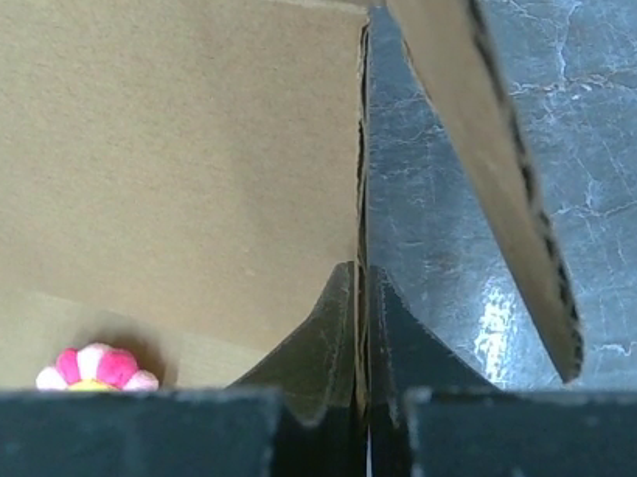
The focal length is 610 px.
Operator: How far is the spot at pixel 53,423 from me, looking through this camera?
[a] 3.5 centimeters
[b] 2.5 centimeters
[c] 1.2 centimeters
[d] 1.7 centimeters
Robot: [a]
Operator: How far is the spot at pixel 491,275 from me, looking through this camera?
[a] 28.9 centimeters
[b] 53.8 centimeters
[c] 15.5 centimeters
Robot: [a]
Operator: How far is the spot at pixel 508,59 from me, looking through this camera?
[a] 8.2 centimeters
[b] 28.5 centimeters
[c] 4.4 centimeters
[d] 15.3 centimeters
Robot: [b]
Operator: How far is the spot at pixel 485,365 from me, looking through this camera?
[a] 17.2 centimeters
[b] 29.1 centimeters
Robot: [b]
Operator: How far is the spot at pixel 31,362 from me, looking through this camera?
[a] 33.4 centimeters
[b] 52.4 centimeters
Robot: [a]
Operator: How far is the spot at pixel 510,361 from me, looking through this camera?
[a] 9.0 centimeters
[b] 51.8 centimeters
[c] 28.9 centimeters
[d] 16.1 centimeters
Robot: [c]
